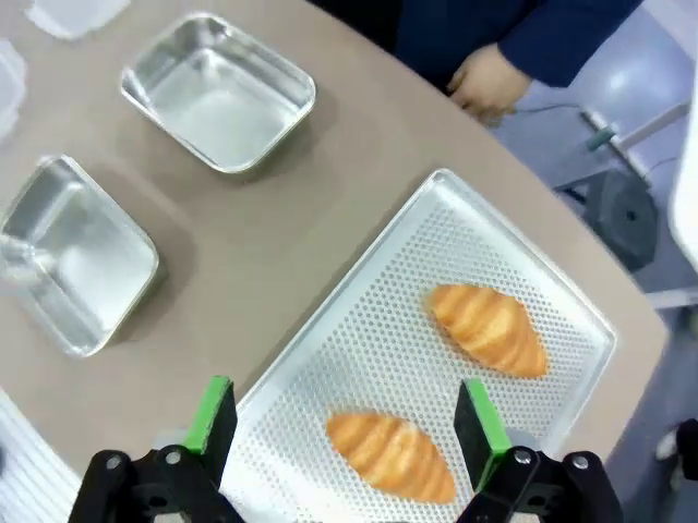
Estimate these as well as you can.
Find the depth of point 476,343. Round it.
34 cm
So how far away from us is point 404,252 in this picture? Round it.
39 cm
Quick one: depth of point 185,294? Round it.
36 cm
